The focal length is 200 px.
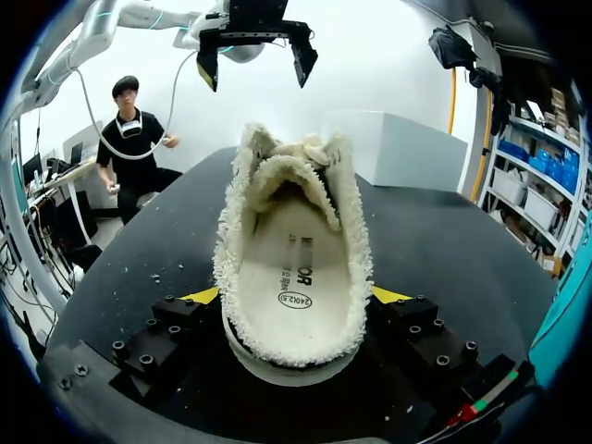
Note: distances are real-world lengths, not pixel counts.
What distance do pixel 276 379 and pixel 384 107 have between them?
1.638 metres

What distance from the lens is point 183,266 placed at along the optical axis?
5.49 inches

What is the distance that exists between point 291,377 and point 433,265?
6.58 inches

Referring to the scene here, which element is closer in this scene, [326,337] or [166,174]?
[326,337]

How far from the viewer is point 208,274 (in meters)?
0.137

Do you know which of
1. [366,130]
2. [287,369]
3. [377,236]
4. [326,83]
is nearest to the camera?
[287,369]

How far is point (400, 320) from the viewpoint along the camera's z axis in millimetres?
63

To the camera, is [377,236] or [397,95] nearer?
[377,236]

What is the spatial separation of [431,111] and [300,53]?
65.14 inches

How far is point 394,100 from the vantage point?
46.14 inches

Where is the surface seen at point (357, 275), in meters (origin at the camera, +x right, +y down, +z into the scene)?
(0.028, 0.026, 0.083)

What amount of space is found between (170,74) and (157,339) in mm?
1730

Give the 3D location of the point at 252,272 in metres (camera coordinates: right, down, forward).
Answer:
(-0.025, 0.031, 0.108)

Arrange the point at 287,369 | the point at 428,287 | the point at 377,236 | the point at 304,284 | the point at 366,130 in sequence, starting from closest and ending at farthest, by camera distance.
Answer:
the point at 287,369 → the point at 304,284 → the point at 428,287 → the point at 377,236 → the point at 366,130

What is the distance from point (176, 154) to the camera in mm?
1344

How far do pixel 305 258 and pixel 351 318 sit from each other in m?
0.060

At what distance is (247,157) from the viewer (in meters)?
0.107

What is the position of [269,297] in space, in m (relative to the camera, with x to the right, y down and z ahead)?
(-0.013, 0.040, 0.094)

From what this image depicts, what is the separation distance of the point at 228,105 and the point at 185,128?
398mm

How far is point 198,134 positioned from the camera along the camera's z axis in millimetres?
1276

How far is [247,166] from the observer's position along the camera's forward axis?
0.106m

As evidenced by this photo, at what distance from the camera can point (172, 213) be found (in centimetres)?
21.5

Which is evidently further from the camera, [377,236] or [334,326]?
[377,236]
